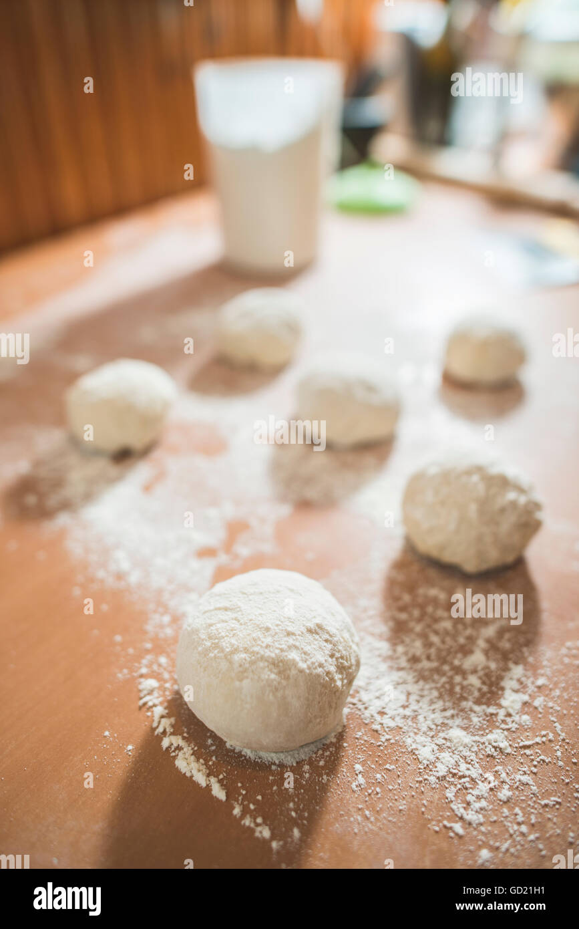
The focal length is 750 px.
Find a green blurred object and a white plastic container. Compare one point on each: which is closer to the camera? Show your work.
Green blurred object: pixel (372, 188), depth ~ 70.5 cm
White plastic container: pixel (270, 154), depth ~ 52.2 cm
Comparison: 52.2 < 70.5
Closer: white plastic container
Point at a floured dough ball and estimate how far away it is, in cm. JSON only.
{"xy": [268, 660], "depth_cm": 26.1}
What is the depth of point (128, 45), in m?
0.632
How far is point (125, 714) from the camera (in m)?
0.285
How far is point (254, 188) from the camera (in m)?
0.544
